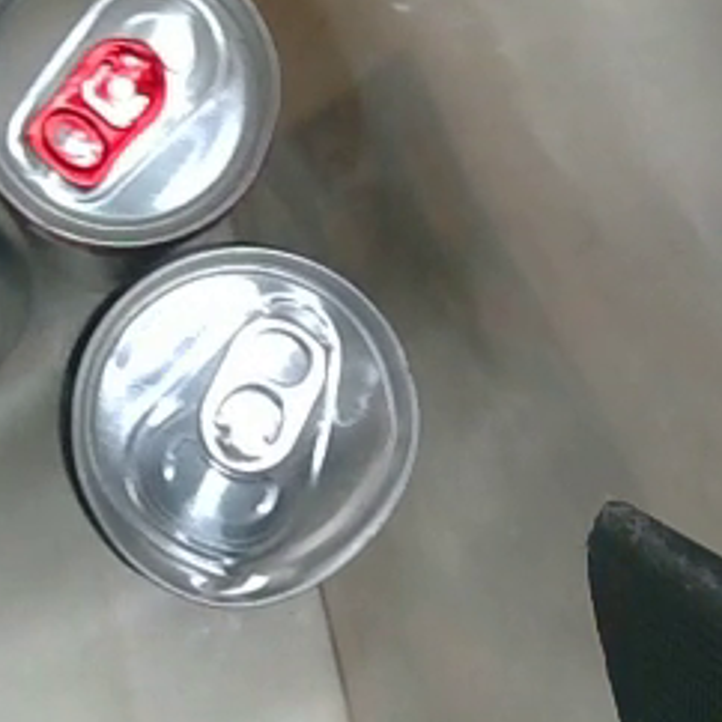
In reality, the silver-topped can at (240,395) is 53 millimeters wide.
